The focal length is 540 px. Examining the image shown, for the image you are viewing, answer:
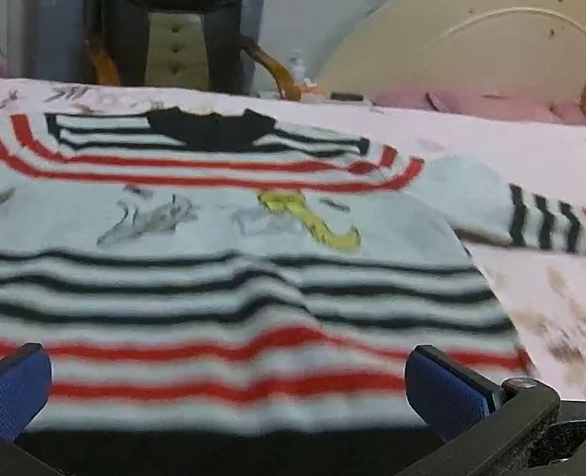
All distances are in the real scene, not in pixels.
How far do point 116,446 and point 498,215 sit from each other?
18.85 inches

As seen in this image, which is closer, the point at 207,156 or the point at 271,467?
the point at 271,467

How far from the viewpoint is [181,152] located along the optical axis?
1.897 feet

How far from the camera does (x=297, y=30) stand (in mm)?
1933

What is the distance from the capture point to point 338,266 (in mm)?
454

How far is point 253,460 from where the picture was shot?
28.2 centimetres

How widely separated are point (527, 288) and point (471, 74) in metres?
1.873

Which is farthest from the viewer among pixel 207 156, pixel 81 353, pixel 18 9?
pixel 18 9

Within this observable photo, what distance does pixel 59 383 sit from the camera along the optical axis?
294 millimetres

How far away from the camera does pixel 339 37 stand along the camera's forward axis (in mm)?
1994

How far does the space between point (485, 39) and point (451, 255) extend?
187.6 centimetres

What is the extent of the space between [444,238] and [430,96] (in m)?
1.691

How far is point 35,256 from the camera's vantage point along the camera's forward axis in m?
0.384

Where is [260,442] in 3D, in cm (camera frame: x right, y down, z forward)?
(-1.6, 11.5, 29.2)

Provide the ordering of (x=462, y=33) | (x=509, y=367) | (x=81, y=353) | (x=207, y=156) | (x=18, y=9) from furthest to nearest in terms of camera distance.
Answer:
(x=462, y=33) → (x=18, y=9) → (x=207, y=156) → (x=509, y=367) → (x=81, y=353)

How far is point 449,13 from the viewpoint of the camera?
6.429ft

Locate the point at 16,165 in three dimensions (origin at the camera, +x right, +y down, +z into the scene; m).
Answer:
(-0.268, -0.070, 0.479)

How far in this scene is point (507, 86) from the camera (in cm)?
219.9

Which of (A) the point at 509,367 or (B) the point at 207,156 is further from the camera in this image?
(B) the point at 207,156

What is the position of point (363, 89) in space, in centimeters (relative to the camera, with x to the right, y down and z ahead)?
(28.5, -57.6, 207.3)

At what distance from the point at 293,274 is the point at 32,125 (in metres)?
0.351

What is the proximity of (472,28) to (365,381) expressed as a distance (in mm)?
2037

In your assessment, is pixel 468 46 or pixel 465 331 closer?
pixel 465 331
